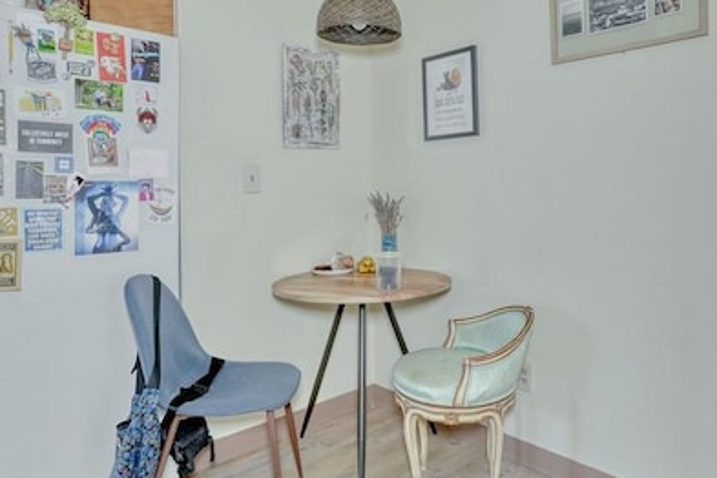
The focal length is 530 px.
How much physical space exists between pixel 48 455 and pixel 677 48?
2.66 m

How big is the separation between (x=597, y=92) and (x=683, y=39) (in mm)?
347

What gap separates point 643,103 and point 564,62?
376 millimetres

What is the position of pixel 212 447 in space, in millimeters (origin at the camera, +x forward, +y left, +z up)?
(2565, 641, -931)

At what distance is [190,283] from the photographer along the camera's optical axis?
248 centimetres

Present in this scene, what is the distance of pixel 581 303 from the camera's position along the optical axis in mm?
2131

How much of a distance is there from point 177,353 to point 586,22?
6.81 ft

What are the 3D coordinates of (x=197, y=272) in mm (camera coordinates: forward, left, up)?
(2497, 708, -142)

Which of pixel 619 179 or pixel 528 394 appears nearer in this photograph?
pixel 619 179

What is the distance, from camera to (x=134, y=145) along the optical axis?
84.2 inches

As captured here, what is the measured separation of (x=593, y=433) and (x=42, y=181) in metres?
2.29

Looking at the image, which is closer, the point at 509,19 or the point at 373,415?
the point at 509,19

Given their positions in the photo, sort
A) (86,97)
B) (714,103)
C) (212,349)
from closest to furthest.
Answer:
1. (714,103)
2. (86,97)
3. (212,349)

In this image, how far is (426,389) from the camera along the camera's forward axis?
2.00 meters

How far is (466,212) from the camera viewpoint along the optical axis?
2564 mm

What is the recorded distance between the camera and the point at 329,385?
3003 mm

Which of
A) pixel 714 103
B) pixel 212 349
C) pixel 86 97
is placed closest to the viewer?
pixel 714 103

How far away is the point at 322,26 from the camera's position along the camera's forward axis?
2049mm

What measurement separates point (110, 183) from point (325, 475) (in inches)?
59.5

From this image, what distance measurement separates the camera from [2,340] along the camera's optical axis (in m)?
1.94

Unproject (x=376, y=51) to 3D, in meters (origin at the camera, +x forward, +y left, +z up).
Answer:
(2.95, -0.11, 1.07)

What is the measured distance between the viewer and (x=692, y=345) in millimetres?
1820
